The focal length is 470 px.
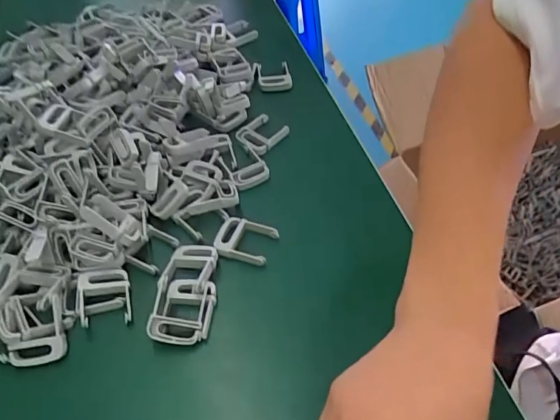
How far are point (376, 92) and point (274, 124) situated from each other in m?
0.737

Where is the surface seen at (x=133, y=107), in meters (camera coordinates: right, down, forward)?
(-0.150, -0.105, 0.497)

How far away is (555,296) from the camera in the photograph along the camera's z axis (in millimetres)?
1102

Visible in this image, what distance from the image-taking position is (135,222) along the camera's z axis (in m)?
0.413

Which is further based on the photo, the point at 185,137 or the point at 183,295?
the point at 185,137

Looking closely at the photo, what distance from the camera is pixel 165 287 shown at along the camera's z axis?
37.5cm

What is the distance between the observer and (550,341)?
480 mm

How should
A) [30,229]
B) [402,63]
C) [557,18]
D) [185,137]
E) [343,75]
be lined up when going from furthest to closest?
[343,75] > [402,63] > [185,137] > [30,229] > [557,18]

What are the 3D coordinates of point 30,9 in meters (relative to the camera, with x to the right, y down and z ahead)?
(-0.537, -0.432, 1.061)

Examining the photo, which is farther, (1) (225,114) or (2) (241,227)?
(1) (225,114)

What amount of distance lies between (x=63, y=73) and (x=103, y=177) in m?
0.147

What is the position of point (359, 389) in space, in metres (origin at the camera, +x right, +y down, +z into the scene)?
(0.045, 0.102, 0.262)

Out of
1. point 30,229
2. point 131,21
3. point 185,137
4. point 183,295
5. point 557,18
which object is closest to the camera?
point 557,18

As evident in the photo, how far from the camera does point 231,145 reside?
1.617 feet

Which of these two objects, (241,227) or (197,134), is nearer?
(241,227)

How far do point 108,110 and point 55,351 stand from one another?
23.6cm

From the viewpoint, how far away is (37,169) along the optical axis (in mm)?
447

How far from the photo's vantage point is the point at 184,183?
0.448m

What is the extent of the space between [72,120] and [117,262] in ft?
0.556

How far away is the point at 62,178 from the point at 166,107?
131 millimetres

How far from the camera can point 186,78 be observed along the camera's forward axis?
530 millimetres

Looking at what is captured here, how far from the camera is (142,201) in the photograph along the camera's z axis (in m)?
0.437

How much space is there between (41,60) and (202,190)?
0.916ft
